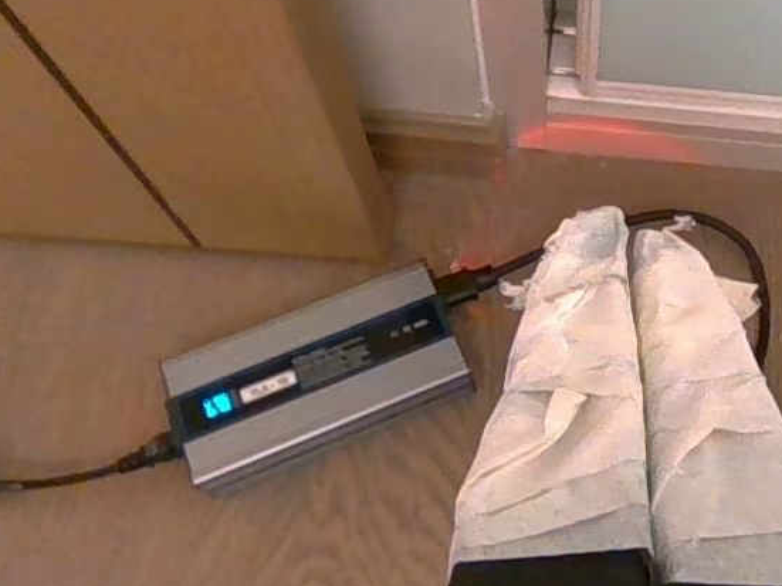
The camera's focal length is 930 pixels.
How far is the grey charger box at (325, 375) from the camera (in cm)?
65.5
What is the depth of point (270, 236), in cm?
71.2
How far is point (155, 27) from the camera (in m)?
0.486
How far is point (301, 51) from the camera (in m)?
0.497
